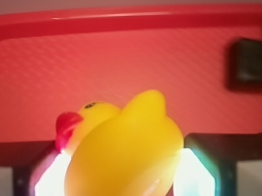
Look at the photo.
How far does the spot at pixel [90, 99] lie from the point of view of this shot in mm? Roughly is fine.
196 mm.

Tell me how far into the scene the spot at pixel [241, 125] sits, measured from the camera. Report lengths in mm. Roughly is fine.
207 mm.

So how far away from us is the spot at pixel [65, 73] in this picture in mm? Roughly is fine.
198 mm.

